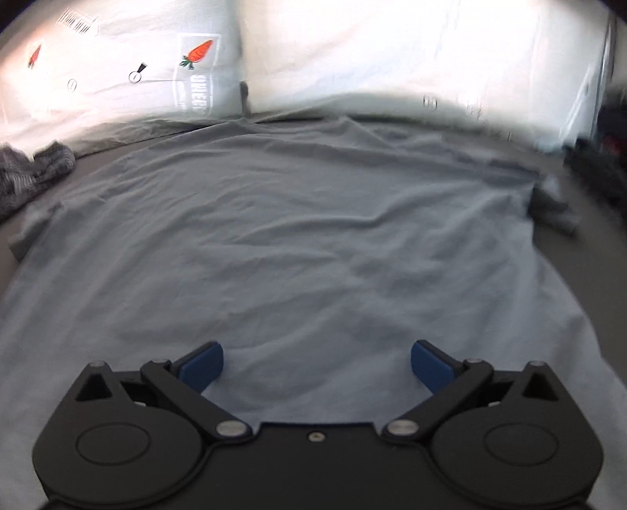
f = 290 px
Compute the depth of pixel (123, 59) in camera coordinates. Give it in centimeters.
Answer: 36.5 centimeters
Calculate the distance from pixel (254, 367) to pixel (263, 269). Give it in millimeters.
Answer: 79 millimeters
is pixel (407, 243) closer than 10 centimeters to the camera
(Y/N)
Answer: N
